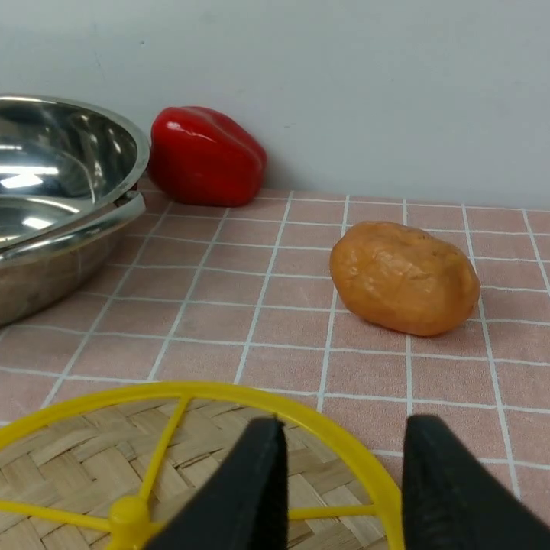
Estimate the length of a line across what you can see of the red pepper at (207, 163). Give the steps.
Actual size ≈ 7.0 cm
Opposite edges: (203, 205), (213, 110)
Size in pixels = √((213 - 203)² + (205 - 110)²) = 96 px
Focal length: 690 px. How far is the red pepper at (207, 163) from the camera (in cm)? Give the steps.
Distance from the camera = focal length · actual size / size in pixels = 690 · 7.0 / 96 = 50.3 cm
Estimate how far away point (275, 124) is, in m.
0.53
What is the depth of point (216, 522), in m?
0.08
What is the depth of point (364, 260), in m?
0.38
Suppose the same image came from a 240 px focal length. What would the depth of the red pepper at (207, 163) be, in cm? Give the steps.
Distance from the camera = focal length · actual size / size in pixels = 240 · 7.0 / 96 = 17.5 cm
